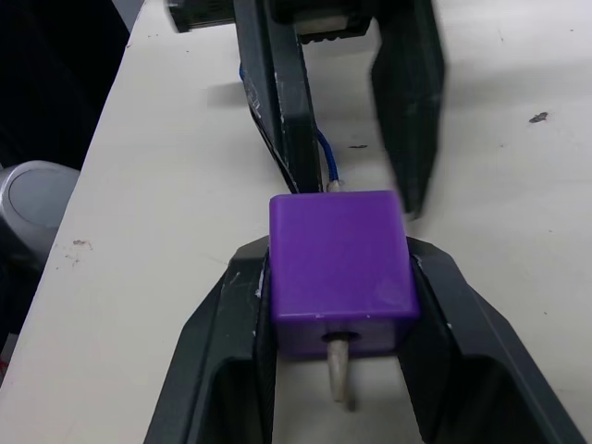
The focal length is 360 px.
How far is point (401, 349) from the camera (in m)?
0.08
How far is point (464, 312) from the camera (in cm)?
6.3
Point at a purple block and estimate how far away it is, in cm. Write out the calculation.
Position in the image: (342, 277)
Edge pixels: (340, 192), (345, 331)
Size in the image = sqrt((345 - 340)^2 + (331 - 192)^2) = 139 px
Actual size ≈ 3.0 cm
Distance = focal length * actual size / size in the image = 360 * 3.0 / 139 = 7.8 cm
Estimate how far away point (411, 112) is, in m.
0.10
